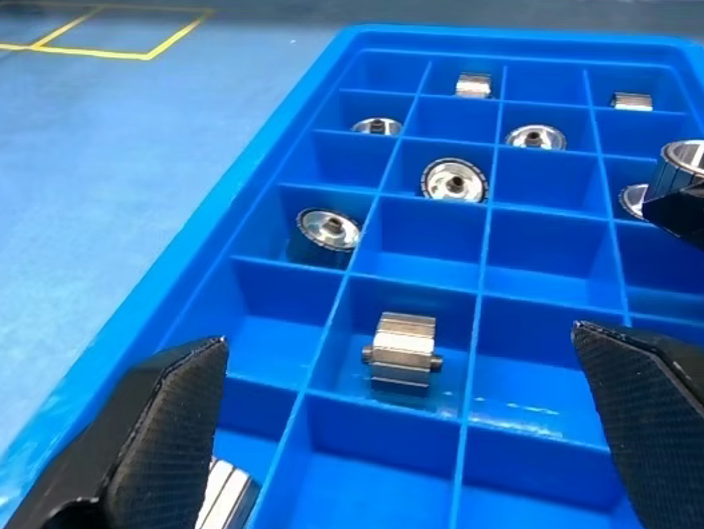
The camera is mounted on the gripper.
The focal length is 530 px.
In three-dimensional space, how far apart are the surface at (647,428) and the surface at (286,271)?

15.6 centimeters

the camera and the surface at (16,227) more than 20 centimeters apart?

yep

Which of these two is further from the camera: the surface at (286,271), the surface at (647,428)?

the surface at (286,271)

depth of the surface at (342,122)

33.8 centimeters

